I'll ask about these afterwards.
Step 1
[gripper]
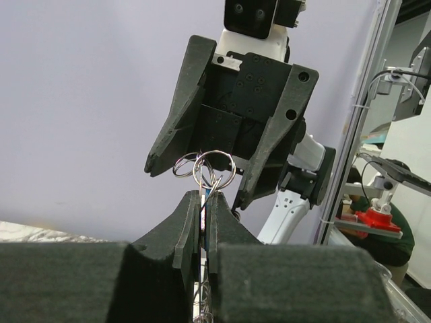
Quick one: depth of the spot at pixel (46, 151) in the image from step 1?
approximately 75.0 cm
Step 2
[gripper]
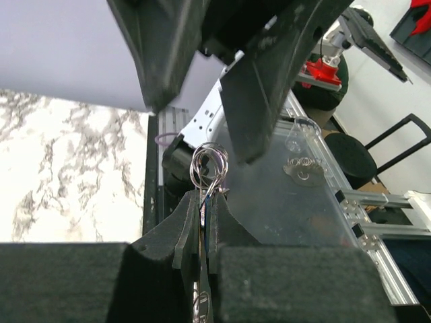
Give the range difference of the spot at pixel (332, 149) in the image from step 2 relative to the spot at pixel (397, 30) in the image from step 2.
approximately -102.6 cm
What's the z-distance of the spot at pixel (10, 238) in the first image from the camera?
approximately 69.1 cm
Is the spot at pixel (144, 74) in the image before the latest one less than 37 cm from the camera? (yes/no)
no
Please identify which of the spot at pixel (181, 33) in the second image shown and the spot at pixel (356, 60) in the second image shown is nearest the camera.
the spot at pixel (181, 33) in the second image shown
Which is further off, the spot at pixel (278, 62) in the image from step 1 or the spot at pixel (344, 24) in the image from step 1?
the spot at pixel (344, 24) in the image from step 1
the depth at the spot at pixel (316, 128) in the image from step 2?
approximately 94.0 cm
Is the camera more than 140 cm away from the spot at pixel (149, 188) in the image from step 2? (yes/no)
no
